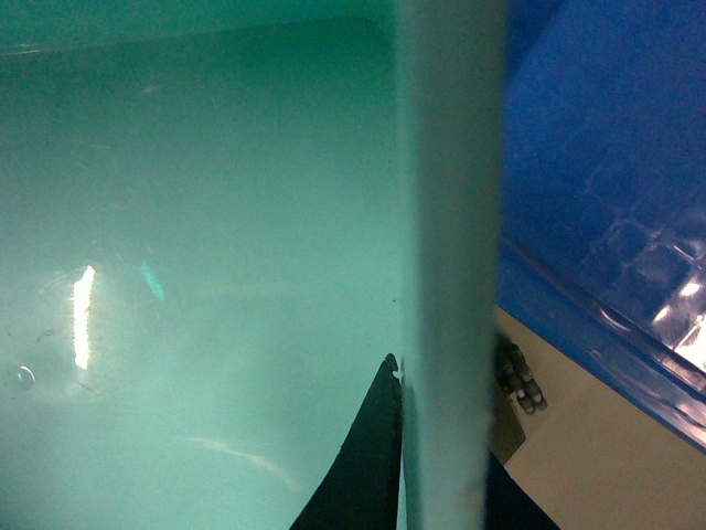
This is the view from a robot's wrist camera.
Estimate the distance from the camera to point column 35, row 427.
Around 15.1 cm.
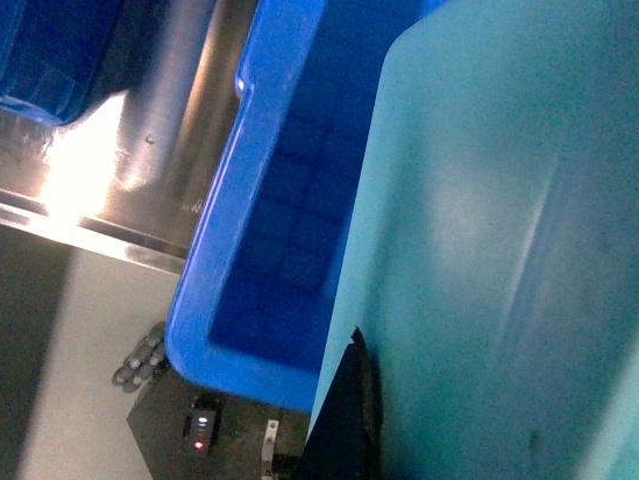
Estimate the distance from the camera to point column 545, row 425.
Around 5.3 cm.
